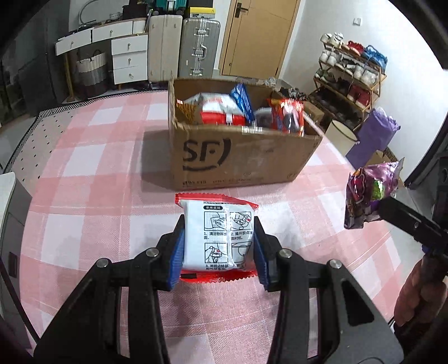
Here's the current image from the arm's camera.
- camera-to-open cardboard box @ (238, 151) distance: 9.3 inches
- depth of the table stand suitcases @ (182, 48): 58.7 inches
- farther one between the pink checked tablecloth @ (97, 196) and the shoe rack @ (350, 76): The shoe rack
